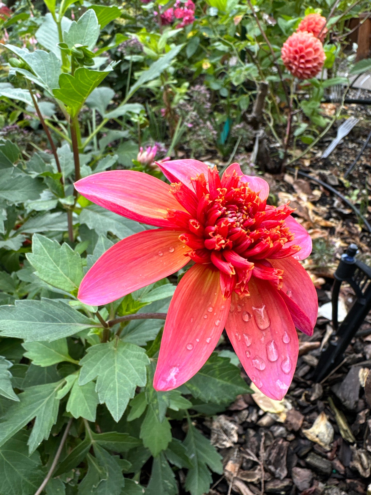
breadth of the green leaf with hairy surface at <115, 373> = 1.6 inches
